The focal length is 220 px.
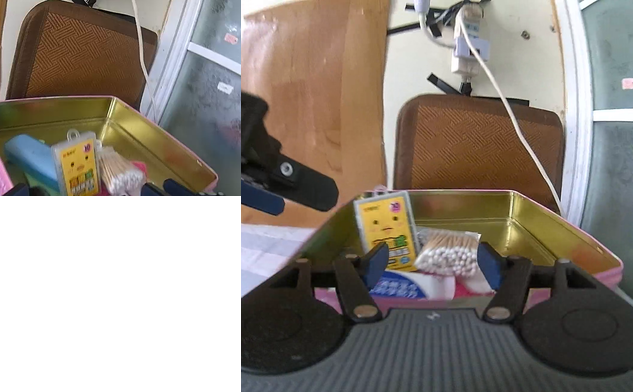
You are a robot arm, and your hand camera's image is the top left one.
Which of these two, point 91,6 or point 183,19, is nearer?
point 91,6

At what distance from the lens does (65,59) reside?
1.317 feet

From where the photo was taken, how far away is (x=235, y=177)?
17.18 inches

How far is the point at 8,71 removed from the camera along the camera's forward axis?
354 millimetres

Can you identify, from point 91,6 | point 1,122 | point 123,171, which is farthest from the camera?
point 91,6

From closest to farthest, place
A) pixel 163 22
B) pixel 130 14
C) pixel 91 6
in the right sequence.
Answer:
1. pixel 91 6
2. pixel 130 14
3. pixel 163 22

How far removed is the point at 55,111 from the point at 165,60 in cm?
30.7

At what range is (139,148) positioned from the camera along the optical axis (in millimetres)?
445

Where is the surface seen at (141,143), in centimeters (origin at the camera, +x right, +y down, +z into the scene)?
(4.5, 9.1, 44.7)

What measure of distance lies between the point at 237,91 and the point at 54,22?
39.3 centimetres

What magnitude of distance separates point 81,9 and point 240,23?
34.5 cm

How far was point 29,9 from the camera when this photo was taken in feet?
1.104

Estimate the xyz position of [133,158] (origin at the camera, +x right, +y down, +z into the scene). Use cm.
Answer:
(2.8, 11.8, 42.7)

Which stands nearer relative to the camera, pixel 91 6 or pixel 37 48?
pixel 37 48

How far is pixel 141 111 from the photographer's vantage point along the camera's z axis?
0.614m

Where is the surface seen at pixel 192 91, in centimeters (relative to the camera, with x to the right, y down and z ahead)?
(17.7, -2.0, 52.5)

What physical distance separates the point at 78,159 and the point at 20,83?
8.36 inches

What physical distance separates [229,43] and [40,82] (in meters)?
0.411

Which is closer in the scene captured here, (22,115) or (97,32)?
(22,115)

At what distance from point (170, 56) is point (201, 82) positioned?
0.100 m

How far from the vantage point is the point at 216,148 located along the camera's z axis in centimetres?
47.8

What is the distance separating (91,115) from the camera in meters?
0.477

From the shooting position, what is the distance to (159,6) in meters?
0.528
